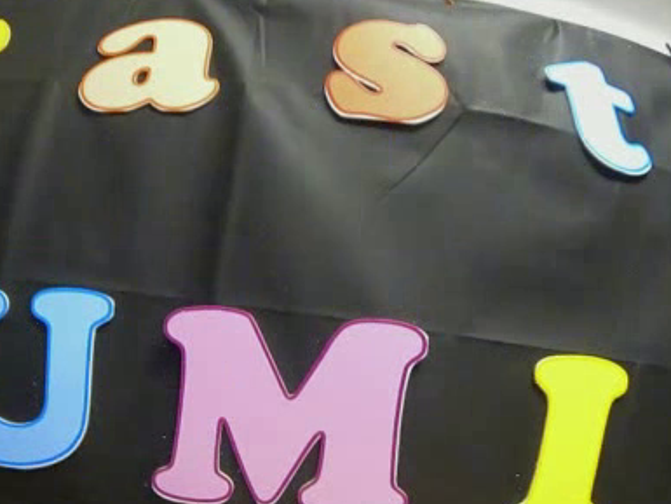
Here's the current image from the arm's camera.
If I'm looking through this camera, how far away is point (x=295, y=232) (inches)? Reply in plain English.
The range from the camera to point (x=295, y=232) is 32.4 inches.

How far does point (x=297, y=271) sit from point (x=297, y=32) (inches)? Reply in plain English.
Between point (x=297, y=32) and point (x=297, y=271), the distance is 23.1 inches.

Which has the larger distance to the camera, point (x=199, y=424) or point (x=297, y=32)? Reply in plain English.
Of point (x=199, y=424) and point (x=297, y=32), the more remote from the camera is point (x=297, y=32).

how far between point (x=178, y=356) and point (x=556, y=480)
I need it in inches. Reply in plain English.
Point (x=178, y=356) and point (x=556, y=480) are 23.7 inches apart.

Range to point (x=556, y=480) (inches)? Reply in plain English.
Relative to the camera, point (x=556, y=480) sits at a depth of 28.5 inches.

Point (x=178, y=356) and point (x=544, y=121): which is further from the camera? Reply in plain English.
From the camera's viewpoint, the farther of point (x=178, y=356) and point (x=544, y=121) is point (x=544, y=121).

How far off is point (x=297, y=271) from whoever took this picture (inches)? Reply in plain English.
The camera is separated from point (x=297, y=271) by 31.4 inches.

